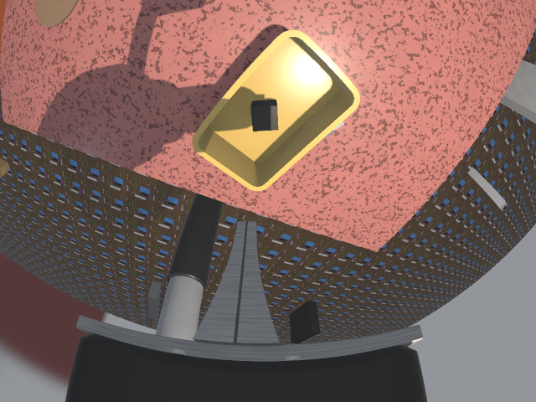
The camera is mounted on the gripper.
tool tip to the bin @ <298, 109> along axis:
6.8in.
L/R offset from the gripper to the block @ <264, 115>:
0.3in to the right.
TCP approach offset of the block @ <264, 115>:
5.8in.
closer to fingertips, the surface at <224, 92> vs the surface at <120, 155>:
The surface at <224, 92>.
